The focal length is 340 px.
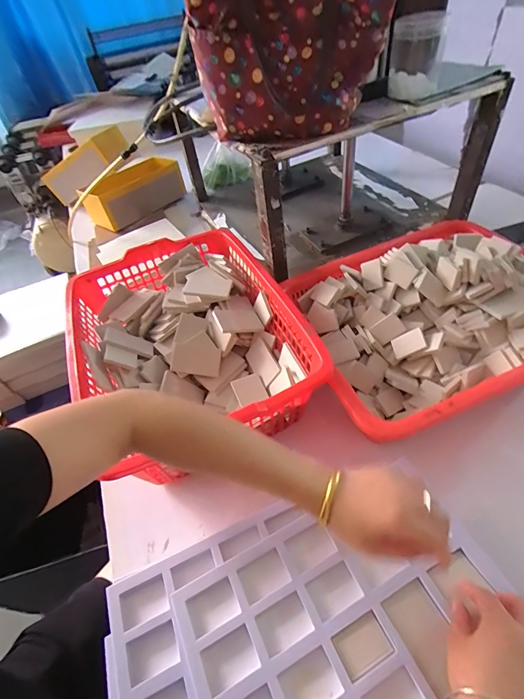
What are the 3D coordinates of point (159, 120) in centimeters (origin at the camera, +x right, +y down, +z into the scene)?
(-23.4, -52.6, 79.0)

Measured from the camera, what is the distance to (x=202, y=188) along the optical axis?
1052 mm

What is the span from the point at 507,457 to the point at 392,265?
374 millimetres

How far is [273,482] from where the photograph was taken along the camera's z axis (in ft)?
1.132

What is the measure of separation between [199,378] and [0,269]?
2.457 metres

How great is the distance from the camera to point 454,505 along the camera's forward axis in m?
0.487

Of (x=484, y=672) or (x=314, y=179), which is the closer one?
(x=484, y=672)

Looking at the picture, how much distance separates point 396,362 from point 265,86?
1.535ft

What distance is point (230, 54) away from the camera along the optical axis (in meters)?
0.471

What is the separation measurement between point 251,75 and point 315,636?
0.702 meters

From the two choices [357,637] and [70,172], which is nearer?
[357,637]

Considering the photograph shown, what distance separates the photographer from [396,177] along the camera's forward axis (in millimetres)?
1165

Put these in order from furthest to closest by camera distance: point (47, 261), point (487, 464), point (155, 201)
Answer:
1. point (47, 261)
2. point (155, 201)
3. point (487, 464)

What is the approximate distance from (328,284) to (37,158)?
78.57 inches

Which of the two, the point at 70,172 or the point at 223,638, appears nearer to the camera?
the point at 223,638

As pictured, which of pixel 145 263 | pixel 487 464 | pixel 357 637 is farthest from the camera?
pixel 145 263

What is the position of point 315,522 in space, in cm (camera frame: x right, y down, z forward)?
(6.9, 22.2, 44.3)

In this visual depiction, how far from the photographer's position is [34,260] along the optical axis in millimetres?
2355

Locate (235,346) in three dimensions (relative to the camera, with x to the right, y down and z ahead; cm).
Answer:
(-5.4, -0.7, 69.0)

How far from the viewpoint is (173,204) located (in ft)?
3.977

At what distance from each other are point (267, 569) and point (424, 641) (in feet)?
0.578

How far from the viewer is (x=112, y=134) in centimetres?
110.9

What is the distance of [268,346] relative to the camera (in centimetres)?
66.5
